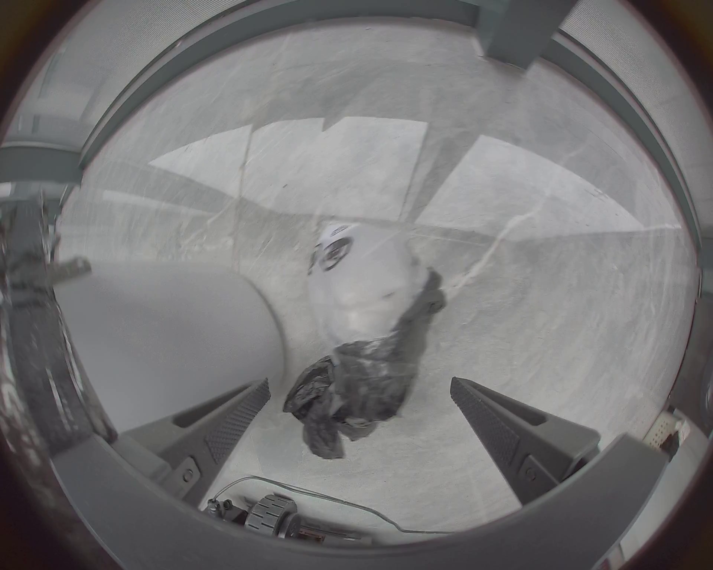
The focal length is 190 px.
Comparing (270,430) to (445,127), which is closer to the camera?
(445,127)

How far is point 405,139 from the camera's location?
0.152 meters

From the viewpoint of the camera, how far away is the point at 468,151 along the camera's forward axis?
0.477 feet

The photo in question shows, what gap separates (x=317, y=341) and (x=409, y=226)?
14.1 cm

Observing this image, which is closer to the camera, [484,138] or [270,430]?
[484,138]

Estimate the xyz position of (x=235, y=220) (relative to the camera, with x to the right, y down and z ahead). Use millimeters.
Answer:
(-131, -69, 182)

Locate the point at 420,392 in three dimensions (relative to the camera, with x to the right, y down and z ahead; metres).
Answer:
(0.068, 0.114, 0.181)

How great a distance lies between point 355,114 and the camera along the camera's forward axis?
0.501ft

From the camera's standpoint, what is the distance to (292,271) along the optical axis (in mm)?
180

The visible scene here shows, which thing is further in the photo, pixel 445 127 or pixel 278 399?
pixel 278 399

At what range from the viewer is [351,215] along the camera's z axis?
167 millimetres

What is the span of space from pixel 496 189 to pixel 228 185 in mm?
283

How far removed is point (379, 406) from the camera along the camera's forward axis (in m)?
0.091

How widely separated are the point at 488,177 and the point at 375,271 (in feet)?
0.522

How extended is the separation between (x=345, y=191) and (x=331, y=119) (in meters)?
0.083

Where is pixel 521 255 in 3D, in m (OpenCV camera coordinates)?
(0.162, -0.029, 0.152)

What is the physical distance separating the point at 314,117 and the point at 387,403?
0.831ft

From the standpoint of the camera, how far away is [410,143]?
0.498 ft

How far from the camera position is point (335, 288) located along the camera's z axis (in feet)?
0.348

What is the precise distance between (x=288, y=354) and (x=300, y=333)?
0.031m

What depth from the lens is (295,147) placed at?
164 millimetres
